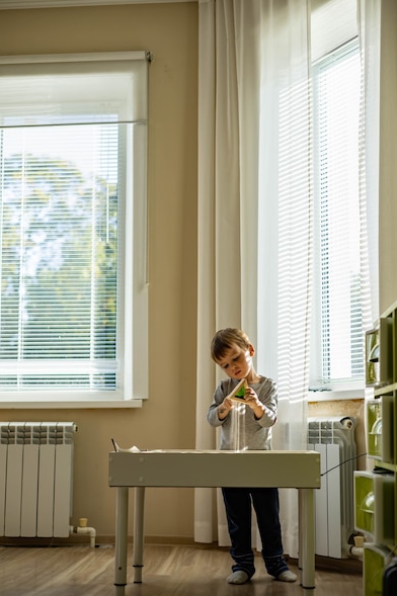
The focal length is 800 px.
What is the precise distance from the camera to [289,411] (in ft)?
12.9

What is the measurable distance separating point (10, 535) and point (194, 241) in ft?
6.34

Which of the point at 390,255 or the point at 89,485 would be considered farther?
the point at 89,485

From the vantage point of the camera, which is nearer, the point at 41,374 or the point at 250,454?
the point at 250,454

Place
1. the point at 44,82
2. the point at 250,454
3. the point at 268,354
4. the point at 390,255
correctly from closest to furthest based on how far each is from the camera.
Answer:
the point at 250,454 < the point at 390,255 < the point at 268,354 < the point at 44,82

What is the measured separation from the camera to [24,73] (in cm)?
477

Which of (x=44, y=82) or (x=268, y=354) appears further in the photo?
(x=44, y=82)

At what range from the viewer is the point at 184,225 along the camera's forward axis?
4605 mm

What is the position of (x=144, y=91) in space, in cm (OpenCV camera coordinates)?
(-32, -121, 469)

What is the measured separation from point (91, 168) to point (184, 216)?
0.69m

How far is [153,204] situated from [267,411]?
1.74 m

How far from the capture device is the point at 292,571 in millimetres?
3568

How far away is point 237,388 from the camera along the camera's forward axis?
3254 mm

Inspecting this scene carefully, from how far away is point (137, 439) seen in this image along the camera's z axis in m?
4.49

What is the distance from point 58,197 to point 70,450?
1525 millimetres

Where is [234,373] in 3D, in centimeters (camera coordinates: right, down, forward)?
(15, 32, 336)

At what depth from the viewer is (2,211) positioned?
4857mm

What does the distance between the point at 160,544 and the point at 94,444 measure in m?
0.66

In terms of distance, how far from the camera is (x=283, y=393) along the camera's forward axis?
3.97 metres

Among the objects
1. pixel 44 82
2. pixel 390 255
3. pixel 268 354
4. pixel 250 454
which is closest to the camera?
pixel 250 454

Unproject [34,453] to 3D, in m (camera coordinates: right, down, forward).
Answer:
(-0.90, 0.86, 4.41)

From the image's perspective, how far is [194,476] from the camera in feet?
9.07

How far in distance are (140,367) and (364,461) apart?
1.40 m
